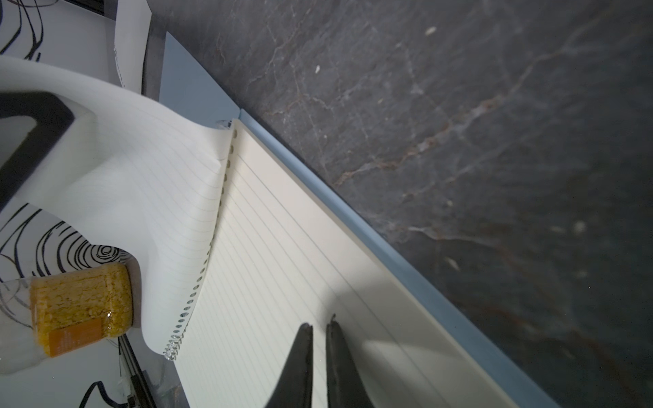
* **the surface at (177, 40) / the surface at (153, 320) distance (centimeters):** 23.7
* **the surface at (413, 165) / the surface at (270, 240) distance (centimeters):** 7.4
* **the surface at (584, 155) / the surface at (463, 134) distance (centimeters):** 2.4
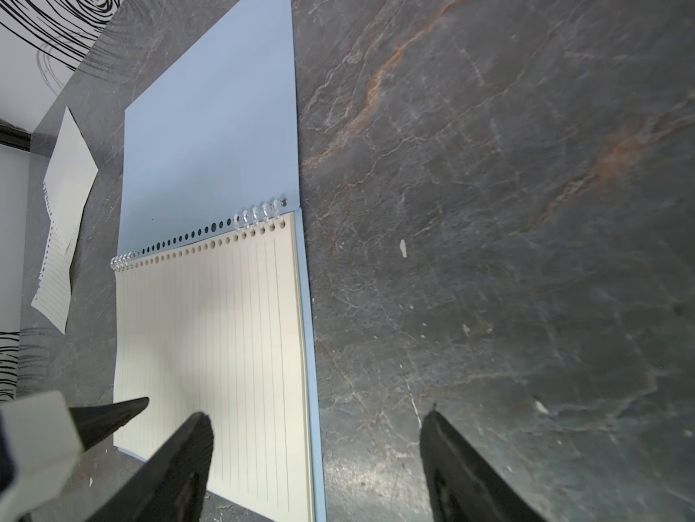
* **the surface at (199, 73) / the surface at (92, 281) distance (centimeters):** 28.5
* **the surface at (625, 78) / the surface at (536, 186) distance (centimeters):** 4.4
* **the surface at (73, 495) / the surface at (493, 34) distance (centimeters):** 58.5
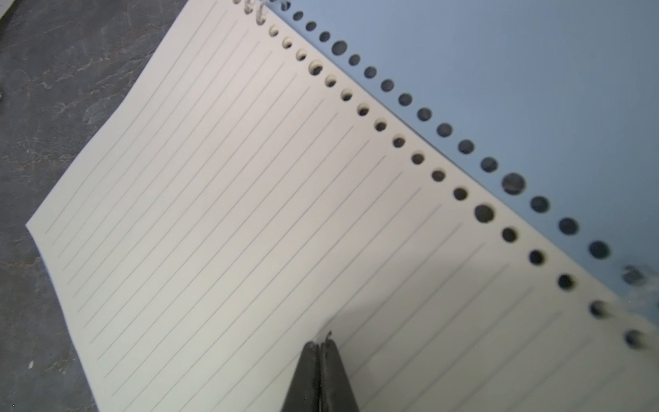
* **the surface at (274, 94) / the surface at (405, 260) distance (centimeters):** 8.1
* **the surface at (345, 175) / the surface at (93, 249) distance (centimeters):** 12.5
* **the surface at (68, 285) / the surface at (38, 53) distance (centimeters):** 14.1
